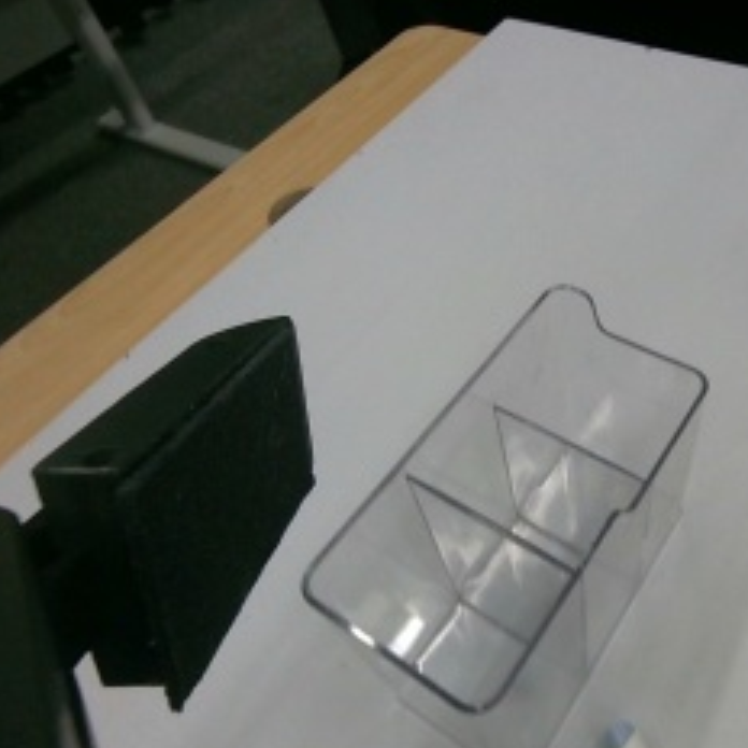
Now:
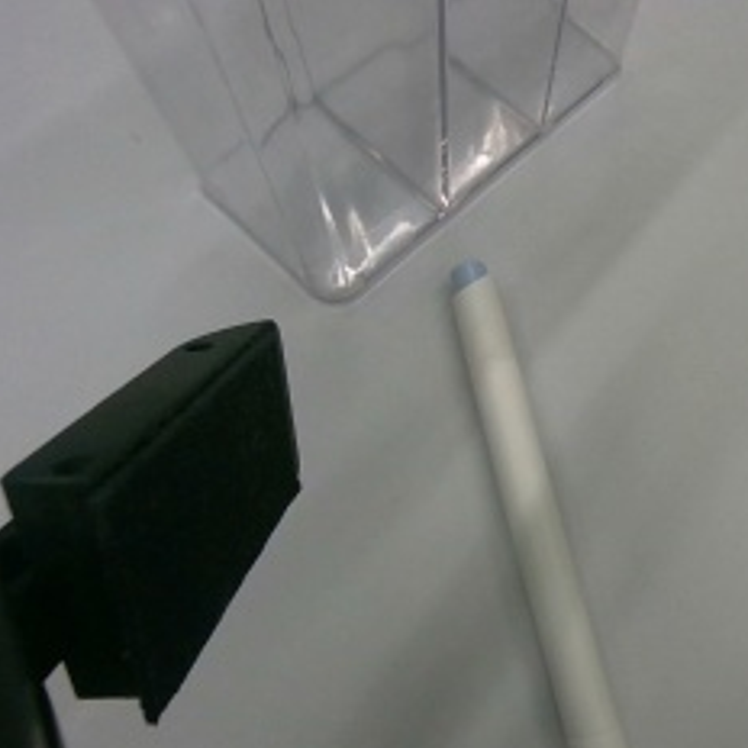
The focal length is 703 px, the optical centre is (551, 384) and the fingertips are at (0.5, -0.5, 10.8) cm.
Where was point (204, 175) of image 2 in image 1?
[397, 688]
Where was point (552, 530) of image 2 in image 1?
out of view
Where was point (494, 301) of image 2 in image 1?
out of view
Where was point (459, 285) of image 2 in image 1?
[615, 747]
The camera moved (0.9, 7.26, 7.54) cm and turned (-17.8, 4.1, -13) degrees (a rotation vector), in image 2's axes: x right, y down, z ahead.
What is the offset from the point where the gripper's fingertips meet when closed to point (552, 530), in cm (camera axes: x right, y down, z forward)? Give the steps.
Match in image 1: out of view, so can't triangulate
Depth ≈ 16.9 cm
Right of the camera = (x − centre x) × depth ÷ focal length = (552 − 551) × 16.9 ÷ 703 = 0.0 cm
Down from the camera = (y − centre y) × depth ÷ focal length = (530 − 384) × 16.9 ÷ 703 = 3.5 cm
From the fingertips = (right, down, depth) − fingertips = (0.0, 3.5, 16.9) − (0.5, -0.5, 10.8) = (-0.5, 4.0, 6.1) cm
Between the fingers? no
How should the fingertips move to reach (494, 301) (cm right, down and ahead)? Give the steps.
Match in image 1: out of view, so can't triangulate
Depth ≈ 18.8 cm
Right of the camera = (x − centre x) × depth ÷ focal length = (494 − 551) × 18.8 ÷ 703 = -1.5 cm
Down from the camera = (y − centre y) × depth ÷ focal length = (301 − 384) × 18.8 ÷ 703 = -2.2 cm
From the fingertips = (right, down, depth) − fingertips = (-1.5, -2.2, 18.8) − (0.5, -0.5, 10.8) = (-2.0, -1.7, 8.0) cm
Between the fingers? no
